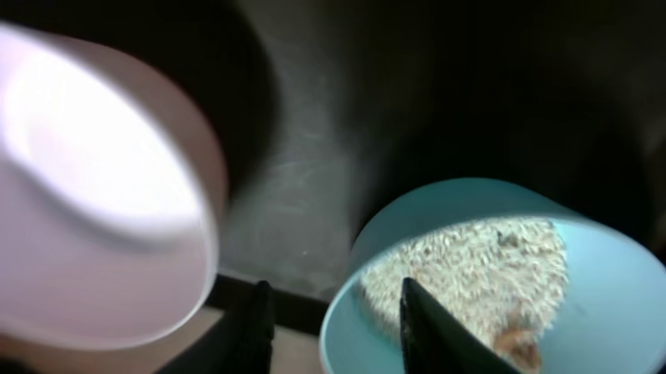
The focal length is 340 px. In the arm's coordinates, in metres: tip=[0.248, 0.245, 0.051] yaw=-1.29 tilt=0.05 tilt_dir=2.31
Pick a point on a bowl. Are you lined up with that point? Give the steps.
Bowl: pixel (605, 339)
Spot straight below the gripper: (336, 203)
Offset right in the image ~ 0.111 m
Offset up in the image ~ -0.044 m
Image right, in the arm's axes = (cos(yaw), sin(yaw)) = (cos(-1.29), sin(-1.29)) = (0.277, -0.961)
Image up, in the arm's axes = (-sin(yaw), cos(yaw)) = (0.961, 0.277)
Move = offset right * image right + offset up * image up = 0.111 * (0.277, -0.961) + (-0.044) * (0.961, 0.277) = (-0.012, -0.119) m
New position = tip + move = (0.248, 0.245) + (-0.012, -0.119) = (0.236, 0.126) m
Distance to move = sqrt((-0.012)**2 + (-0.119)**2) = 0.120 m
Lined up (within 0.02 m)? 0.120 >= 0.02, so no
